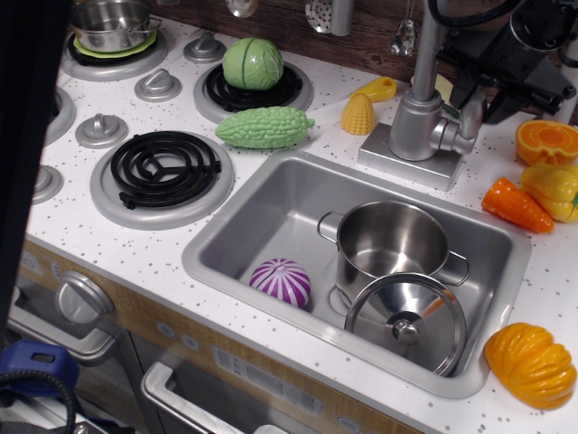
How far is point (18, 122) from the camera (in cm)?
13.3
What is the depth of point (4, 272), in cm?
15.5
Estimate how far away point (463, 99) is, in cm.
44.4
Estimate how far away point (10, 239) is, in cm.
15.0
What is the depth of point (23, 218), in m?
0.149
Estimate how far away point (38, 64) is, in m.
0.128
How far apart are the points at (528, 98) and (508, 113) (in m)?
0.022
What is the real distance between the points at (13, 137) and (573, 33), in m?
0.335
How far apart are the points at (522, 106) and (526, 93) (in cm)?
1.0
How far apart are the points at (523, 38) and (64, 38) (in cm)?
31.7
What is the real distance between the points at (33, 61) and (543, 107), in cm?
39.4
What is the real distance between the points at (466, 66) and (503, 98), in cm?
4.8
